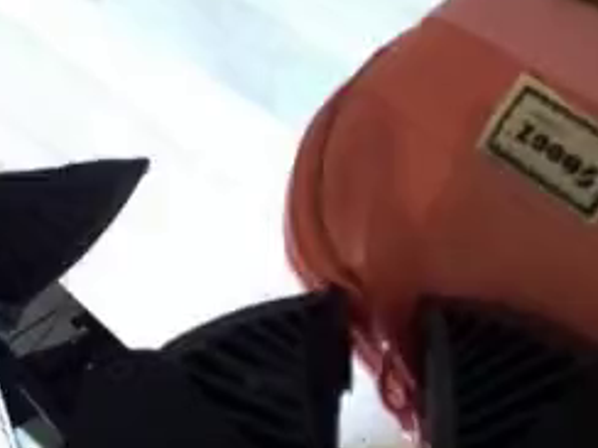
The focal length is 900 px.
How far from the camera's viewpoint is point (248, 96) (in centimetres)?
37.7

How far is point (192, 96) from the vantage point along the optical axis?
41.2 cm

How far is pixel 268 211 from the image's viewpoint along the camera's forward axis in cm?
40.8

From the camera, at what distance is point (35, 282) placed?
28.5cm

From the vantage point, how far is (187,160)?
1.458 ft

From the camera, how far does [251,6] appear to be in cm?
34.7

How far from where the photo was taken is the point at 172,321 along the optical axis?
55.4 centimetres

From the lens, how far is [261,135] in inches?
15.11

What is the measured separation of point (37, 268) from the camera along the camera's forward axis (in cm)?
28.5
